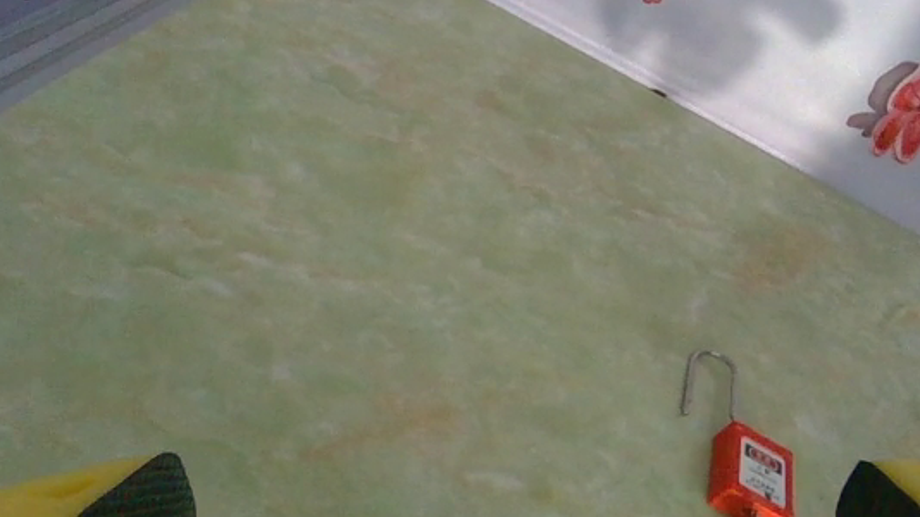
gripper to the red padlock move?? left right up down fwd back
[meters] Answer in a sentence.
In the tool frame, the red padlock is offset from the fingertips by 0.119 m right, 0.200 m down and 0.182 m forward.
